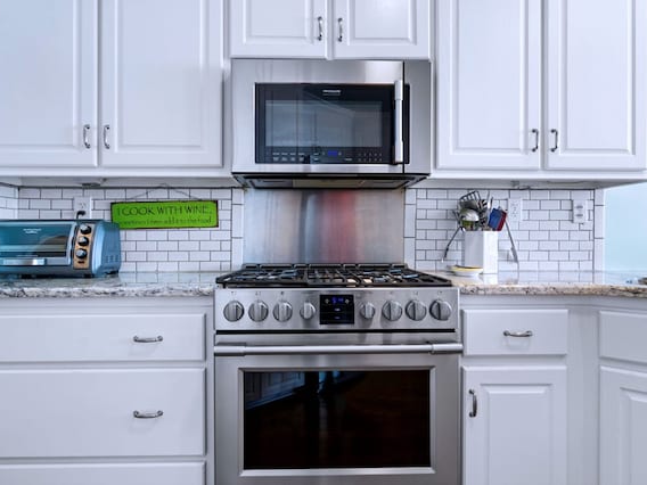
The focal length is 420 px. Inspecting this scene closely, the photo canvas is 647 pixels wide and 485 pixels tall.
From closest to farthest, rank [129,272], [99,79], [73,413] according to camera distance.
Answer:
[73,413] → [99,79] → [129,272]

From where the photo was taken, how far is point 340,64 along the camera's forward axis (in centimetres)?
165

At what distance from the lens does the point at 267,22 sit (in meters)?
1.71

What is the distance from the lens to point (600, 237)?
2155 mm

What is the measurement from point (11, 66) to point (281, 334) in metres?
1.54

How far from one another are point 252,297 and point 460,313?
0.74 m

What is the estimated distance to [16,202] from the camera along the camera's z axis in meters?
1.98

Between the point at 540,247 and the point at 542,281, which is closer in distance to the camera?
the point at 542,281

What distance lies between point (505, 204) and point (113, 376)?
6.21 ft

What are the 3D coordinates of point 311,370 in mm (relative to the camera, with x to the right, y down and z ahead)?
(-41, 431, 1411)

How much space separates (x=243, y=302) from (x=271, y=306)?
10 cm

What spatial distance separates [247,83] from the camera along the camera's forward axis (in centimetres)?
161

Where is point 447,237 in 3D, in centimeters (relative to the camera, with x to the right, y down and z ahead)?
(61, -3, 211)

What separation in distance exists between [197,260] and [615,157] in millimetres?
1913

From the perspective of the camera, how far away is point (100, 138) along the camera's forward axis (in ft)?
5.56

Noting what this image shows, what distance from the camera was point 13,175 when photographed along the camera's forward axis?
5.53 feet

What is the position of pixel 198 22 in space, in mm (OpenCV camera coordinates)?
(-512, -903, 1704)

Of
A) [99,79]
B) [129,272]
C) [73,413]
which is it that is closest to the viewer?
[73,413]

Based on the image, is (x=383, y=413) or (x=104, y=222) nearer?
(x=383, y=413)

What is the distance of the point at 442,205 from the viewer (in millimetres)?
2111

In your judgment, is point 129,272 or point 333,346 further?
point 129,272

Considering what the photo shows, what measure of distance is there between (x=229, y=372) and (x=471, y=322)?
0.85 metres

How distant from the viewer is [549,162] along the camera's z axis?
5.90 feet
